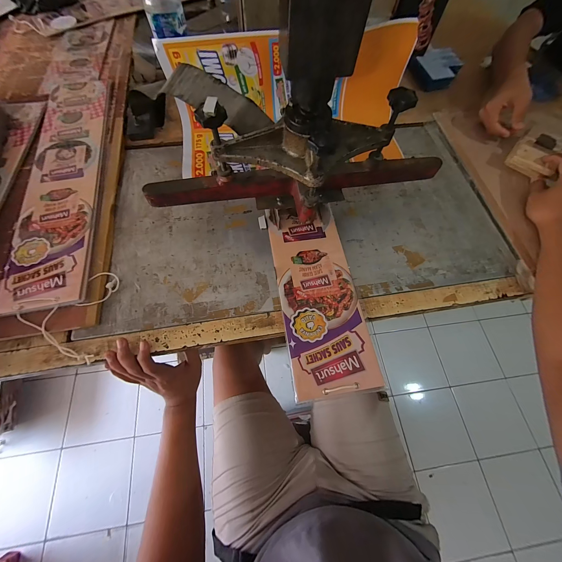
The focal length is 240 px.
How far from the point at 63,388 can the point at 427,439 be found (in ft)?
5.993

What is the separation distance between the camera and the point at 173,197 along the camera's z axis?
37.5cm

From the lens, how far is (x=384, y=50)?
0.450 meters

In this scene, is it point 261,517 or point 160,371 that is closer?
point 160,371

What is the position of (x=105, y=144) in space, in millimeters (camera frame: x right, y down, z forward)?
(-366, -284, 494)

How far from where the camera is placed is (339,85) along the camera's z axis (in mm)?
510

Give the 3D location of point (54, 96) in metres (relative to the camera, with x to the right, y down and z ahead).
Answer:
(-0.522, -0.425, 0.545)

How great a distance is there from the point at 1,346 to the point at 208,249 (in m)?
0.329

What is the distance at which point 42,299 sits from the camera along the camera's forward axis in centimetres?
35.5

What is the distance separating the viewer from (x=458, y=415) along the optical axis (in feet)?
3.814

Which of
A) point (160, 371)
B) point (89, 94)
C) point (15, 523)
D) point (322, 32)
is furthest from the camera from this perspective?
point (15, 523)

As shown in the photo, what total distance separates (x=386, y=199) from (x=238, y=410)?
1.836ft

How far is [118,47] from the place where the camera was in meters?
0.633

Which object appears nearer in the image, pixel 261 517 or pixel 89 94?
pixel 261 517

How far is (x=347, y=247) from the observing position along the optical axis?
42.8 cm

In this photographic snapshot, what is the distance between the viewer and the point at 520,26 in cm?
56.5

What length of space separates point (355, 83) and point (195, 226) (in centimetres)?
45.4

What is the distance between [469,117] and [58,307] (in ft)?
3.090

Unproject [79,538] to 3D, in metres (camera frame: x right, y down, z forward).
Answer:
(-0.812, 1.039, 0.953)

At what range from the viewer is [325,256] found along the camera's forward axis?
418 mm

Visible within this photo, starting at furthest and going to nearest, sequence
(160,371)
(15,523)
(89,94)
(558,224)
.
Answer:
(15,523) → (89,94) → (558,224) → (160,371)

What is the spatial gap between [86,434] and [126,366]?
3.671 ft

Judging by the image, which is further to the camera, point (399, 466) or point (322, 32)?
point (399, 466)
